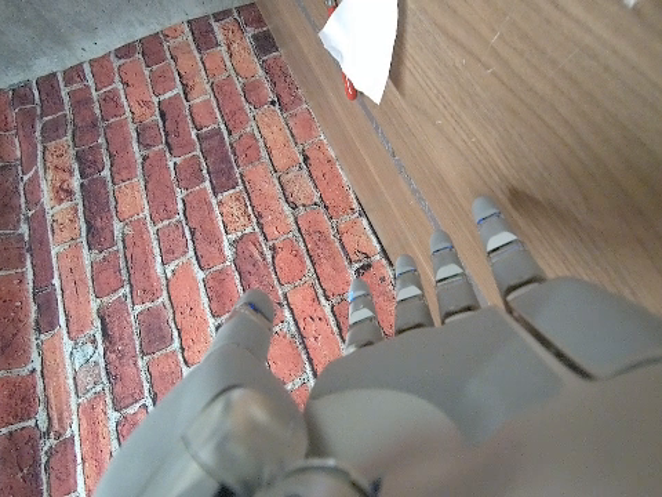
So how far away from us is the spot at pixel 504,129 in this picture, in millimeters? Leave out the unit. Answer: 172
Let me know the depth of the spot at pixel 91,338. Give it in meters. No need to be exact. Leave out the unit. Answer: 0.64
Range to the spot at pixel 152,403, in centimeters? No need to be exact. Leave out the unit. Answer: 57
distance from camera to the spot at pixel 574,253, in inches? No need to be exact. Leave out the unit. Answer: 6
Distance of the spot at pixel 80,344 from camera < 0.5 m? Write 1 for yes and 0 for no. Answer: 0
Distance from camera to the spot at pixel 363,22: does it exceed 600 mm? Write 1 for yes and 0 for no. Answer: 0
